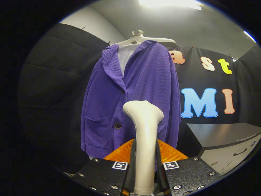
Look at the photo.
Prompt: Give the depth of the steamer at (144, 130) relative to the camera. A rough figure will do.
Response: 13 cm

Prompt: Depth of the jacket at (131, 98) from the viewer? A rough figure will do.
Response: 25 cm

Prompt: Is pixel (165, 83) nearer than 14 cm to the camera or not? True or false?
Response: false

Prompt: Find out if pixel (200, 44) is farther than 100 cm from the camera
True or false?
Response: true

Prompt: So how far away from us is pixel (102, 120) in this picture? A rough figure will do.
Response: 29 cm

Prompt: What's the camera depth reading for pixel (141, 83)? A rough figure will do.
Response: 26 cm

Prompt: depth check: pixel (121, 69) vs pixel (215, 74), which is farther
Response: pixel (215, 74)

